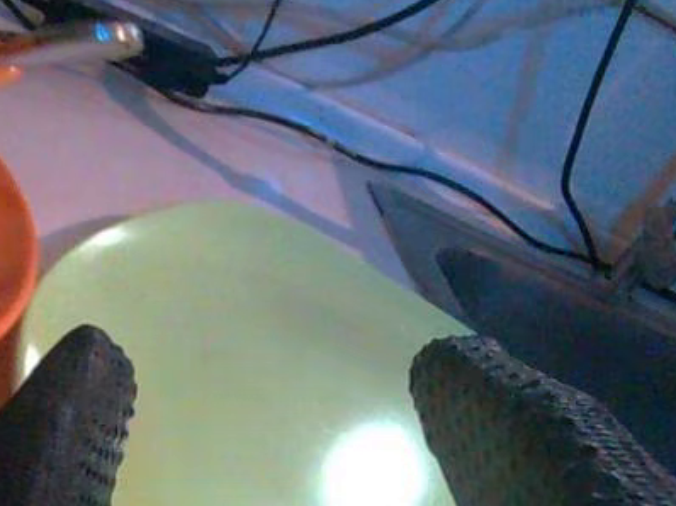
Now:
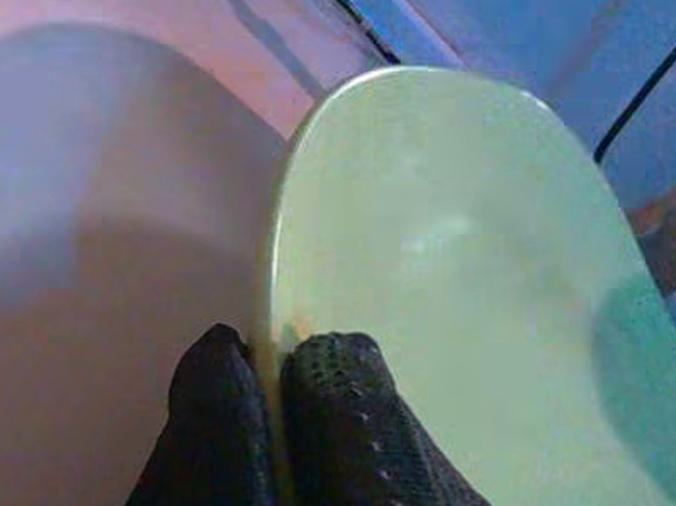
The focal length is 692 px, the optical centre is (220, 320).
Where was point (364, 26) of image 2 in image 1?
[330, 142]
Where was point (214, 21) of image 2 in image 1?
[213, 189]
